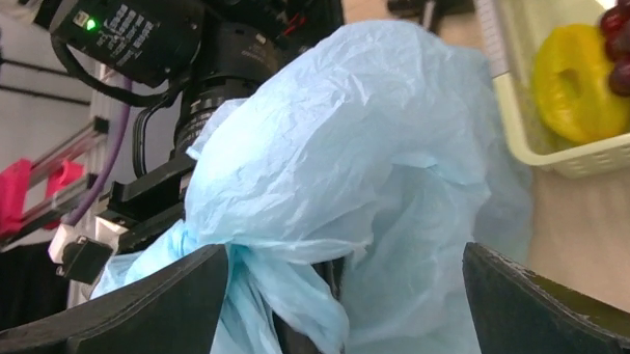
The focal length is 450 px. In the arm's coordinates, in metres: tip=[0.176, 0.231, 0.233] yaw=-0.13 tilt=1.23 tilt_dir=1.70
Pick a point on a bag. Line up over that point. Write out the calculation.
Bag: pixel (347, 171)
Spot straight below the gripper: (433, 274)
Gap right in the picture ~ 0.000 m
Gap up in the picture ~ 0.029 m
Picture right, in the arm's axes = (cos(yaw), sin(yaw)) = (cos(-0.13), sin(-0.13)) = (0.992, -0.130)
Picture up, in the arm's axes = (-sin(yaw), cos(yaw)) = (0.130, 0.992)
Move = gap right * picture right + gap up * picture up = 0.000 * (0.992, -0.130) + 0.029 * (0.130, 0.992) = (0.004, 0.029) m
Target = tip + move = (0.176, 0.231) + (0.004, 0.029) = (0.180, 0.260) m
Distance to move = sqrt(0.004**2 + 0.029**2) = 0.029 m
Already lined up (within 0.02 m)? 0.029 >= 0.02, so no
